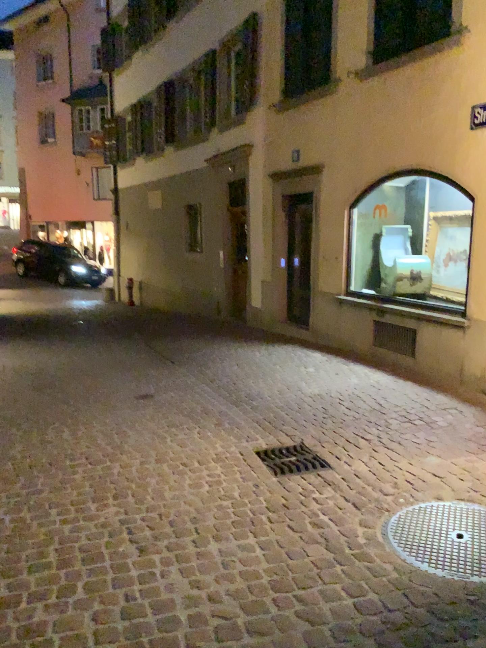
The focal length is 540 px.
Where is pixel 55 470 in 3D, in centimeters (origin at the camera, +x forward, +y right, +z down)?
(330, -115, 95)

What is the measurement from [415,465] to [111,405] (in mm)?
2597

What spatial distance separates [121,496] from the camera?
9.72ft

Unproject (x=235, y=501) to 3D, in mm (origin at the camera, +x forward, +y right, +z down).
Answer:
(2926, -36, 1006)

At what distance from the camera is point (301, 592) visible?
214 cm

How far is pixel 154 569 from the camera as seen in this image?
2.27m

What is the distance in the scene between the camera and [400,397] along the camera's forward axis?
474cm

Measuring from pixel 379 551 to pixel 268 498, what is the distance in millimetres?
721

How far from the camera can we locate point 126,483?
3133 mm

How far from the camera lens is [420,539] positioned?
2.53m

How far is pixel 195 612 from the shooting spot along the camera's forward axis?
2.02m

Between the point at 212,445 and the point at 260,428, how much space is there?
1.67ft

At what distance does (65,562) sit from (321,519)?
4.06 feet

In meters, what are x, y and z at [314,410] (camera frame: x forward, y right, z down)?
(4.53, 0.61, 0.79)

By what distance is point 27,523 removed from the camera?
8.64 ft

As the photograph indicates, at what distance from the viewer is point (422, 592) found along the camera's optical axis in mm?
2137
